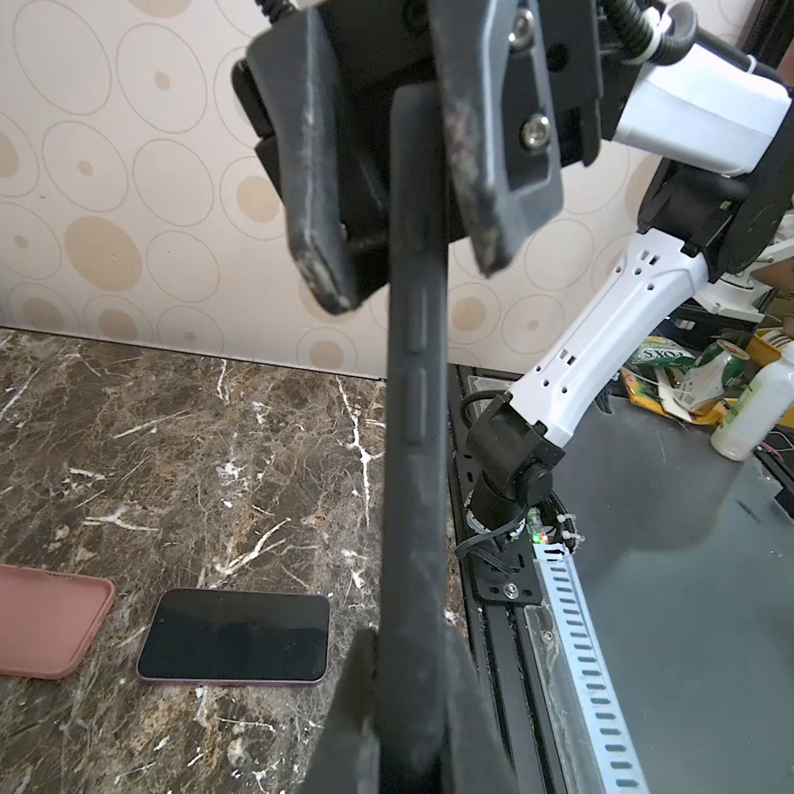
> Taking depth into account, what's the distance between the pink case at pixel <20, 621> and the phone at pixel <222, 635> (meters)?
0.160
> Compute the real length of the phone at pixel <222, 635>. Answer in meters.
0.146
